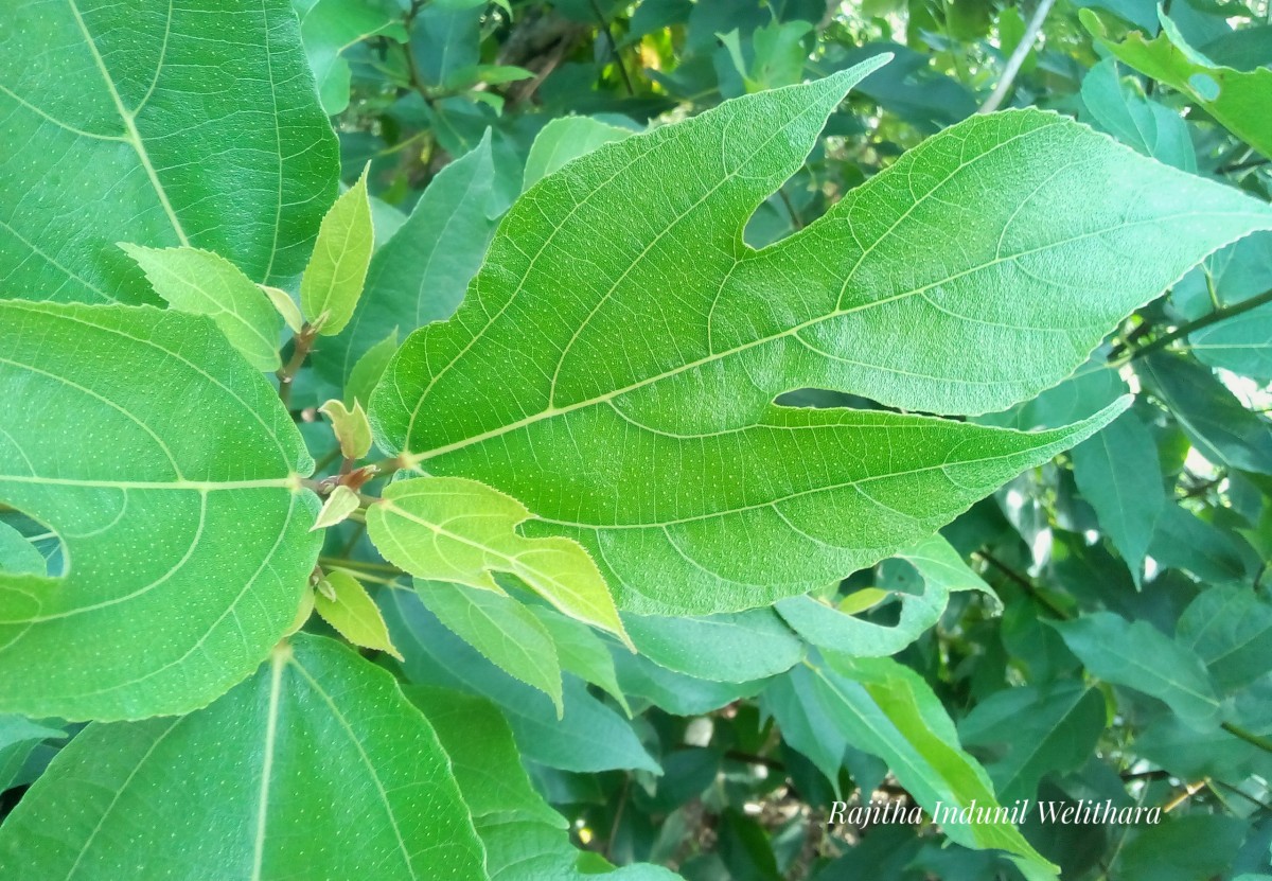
Query: Tell which is farther away: the small green leaflet near (483,546) or the green leaf near (515,698).
Result: the green leaf
Query: Ignore everything else; how wide is the green leaf near (515,698), in centimetres?
Result: 3.2 cm
Query: Judging from the image, how far is the small green leaflet near (483,546) from the green leaf near (515,698), in centimetres?
Result: 11.6 cm
